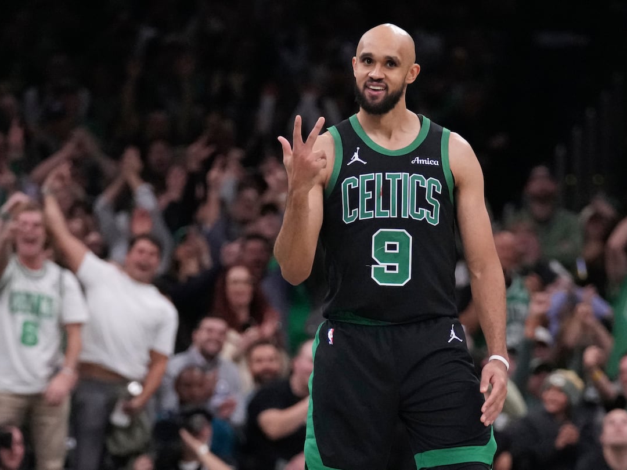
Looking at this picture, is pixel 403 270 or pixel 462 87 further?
pixel 462 87

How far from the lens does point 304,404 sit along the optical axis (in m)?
16.9

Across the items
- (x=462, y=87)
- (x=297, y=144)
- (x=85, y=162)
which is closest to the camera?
(x=297, y=144)

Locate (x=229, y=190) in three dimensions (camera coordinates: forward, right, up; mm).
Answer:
(23794, -722, 384)

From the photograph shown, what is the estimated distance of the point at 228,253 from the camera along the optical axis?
67.2 ft

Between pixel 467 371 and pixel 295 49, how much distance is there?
786 inches

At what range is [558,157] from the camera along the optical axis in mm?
27374

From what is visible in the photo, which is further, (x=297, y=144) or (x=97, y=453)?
(x=97, y=453)

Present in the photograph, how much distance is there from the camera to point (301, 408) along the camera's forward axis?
16893 mm

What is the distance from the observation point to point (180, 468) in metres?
16.9

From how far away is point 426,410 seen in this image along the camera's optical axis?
32.5ft

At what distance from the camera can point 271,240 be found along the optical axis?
21.6 metres

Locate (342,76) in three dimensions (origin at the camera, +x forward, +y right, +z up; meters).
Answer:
(27.95, 0.29, 1.59)

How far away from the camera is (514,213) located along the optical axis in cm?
2413

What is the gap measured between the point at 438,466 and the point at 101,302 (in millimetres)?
8322

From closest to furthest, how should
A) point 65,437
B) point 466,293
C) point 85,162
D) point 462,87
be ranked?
point 65,437, point 466,293, point 85,162, point 462,87

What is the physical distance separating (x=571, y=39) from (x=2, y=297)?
15.2 metres

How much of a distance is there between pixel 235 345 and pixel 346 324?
953cm

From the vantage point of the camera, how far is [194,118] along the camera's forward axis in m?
27.0

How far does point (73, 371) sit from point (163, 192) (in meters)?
6.93

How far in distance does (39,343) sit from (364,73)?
296 inches

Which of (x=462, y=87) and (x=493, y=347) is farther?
(x=462, y=87)

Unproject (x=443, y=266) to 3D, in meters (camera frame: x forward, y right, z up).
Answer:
(10.11, 0.47, -0.11)
